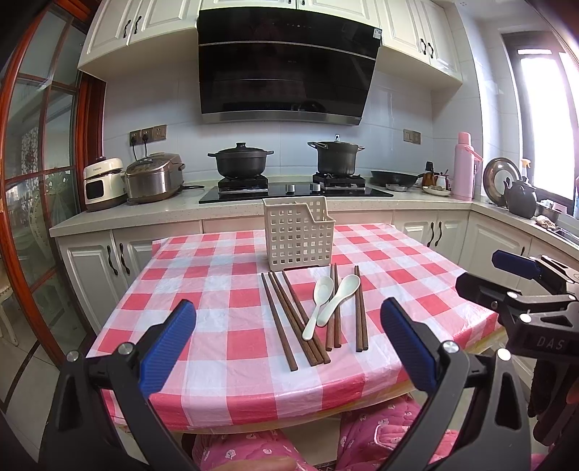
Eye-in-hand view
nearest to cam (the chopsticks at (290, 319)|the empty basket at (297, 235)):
chopsticks
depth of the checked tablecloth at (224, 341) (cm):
29.4
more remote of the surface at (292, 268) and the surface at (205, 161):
surface at (205, 161)
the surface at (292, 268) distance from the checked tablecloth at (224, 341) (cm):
24.9
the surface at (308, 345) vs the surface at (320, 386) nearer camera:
surface at (320, 386)
